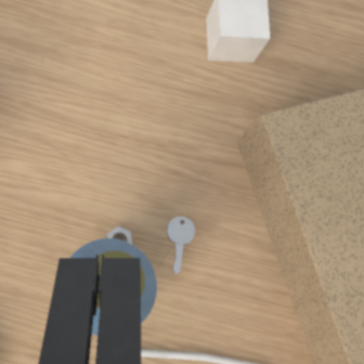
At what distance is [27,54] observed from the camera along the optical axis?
44.5 cm

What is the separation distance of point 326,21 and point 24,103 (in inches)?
11.55

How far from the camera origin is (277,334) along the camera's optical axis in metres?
0.427

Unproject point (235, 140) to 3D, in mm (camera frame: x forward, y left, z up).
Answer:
(463, -47, 36)

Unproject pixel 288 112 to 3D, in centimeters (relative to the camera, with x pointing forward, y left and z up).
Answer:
(40.7, -8.1, 5.2)

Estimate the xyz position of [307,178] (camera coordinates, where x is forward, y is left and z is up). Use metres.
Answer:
(0.397, -0.093, 0.003)

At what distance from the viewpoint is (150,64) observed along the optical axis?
46.5 centimetres

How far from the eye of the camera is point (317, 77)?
0.494m

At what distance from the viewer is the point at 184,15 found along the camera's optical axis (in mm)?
484

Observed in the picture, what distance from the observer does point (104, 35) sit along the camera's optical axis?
46.4 centimetres

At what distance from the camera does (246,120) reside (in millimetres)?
470

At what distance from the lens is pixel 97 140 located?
439mm

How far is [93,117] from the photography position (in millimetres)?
443
